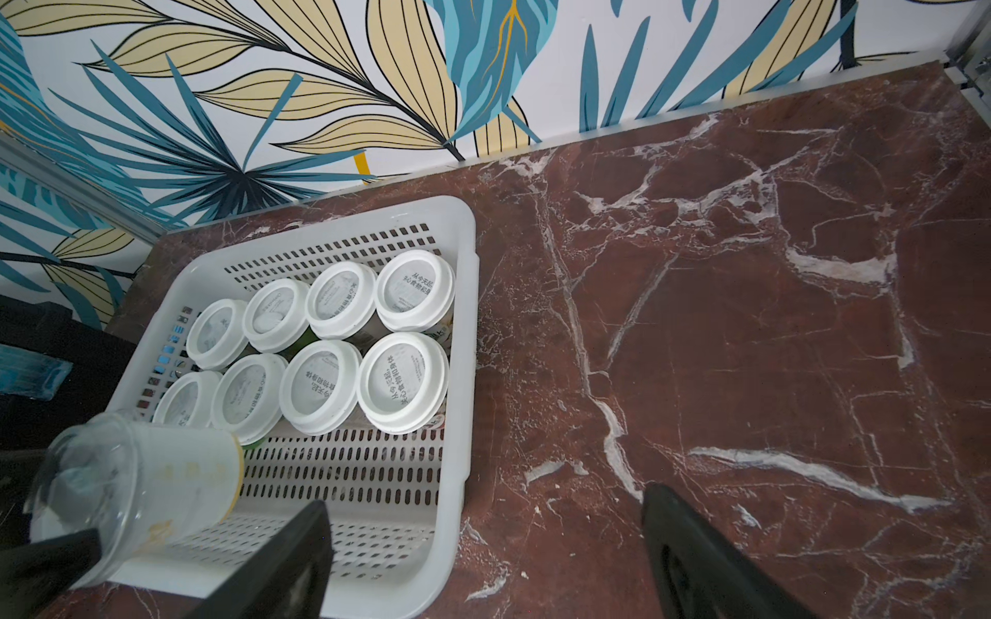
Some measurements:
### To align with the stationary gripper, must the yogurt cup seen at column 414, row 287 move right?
Yes.

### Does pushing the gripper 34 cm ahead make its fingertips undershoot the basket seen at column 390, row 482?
No.

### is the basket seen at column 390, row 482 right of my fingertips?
No.

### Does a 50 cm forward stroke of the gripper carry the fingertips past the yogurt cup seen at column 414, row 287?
Yes.

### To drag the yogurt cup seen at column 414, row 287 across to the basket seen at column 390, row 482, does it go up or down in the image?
Down.

